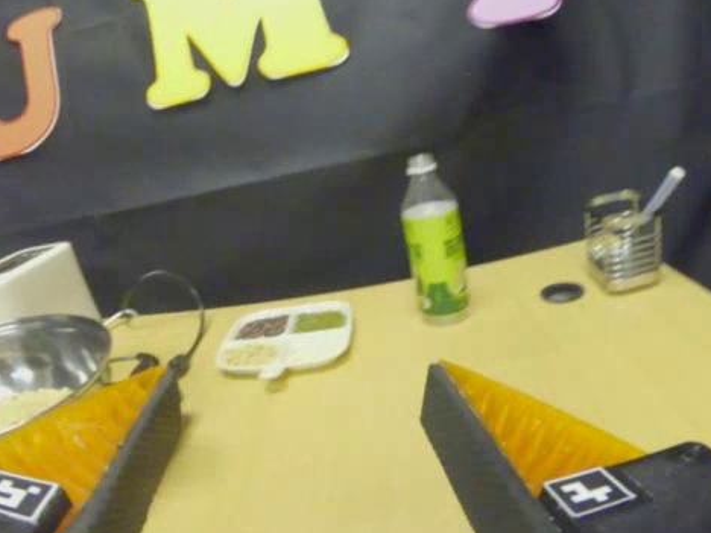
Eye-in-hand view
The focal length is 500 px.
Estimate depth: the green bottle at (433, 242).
21.1 in.
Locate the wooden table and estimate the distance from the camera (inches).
(682, 389), 13.1 in
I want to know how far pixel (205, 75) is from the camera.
30.3 in.
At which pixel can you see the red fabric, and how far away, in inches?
I can't tell, because I don't see any red fabric.
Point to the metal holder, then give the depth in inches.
(625, 242), 19.6 in
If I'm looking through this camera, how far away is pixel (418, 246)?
21.5 in.
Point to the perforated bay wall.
This photo doesn't show any perforated bay wall.
